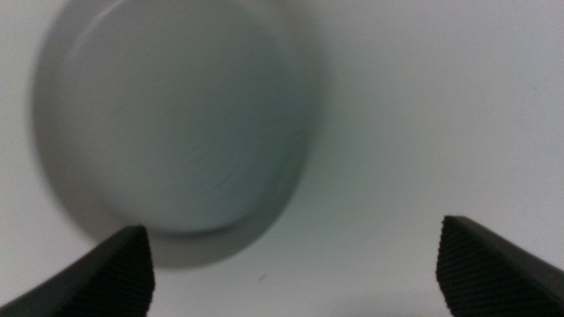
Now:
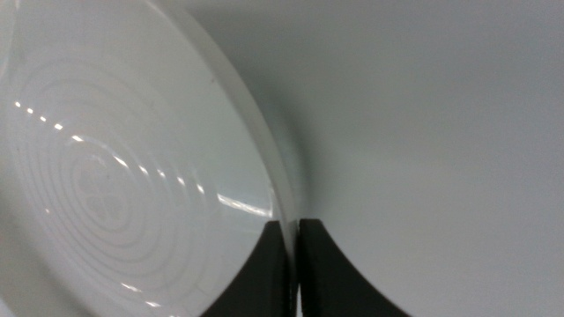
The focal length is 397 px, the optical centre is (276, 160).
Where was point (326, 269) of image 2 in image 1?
on the gripper
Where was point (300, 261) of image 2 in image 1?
on the gripper
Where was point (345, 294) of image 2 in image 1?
on the gripper
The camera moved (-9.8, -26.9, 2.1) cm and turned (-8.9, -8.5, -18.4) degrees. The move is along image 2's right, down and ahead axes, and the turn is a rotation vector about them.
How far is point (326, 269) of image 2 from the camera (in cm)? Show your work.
Same point in image 1: it moves with the camera, so can't triangulate
Estimated depth ~ 8.9 cm
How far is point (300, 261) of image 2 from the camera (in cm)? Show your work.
Same point in image 1: it moves with the camera, so can't triangulate
Estimated depth ~ 10.8 cm
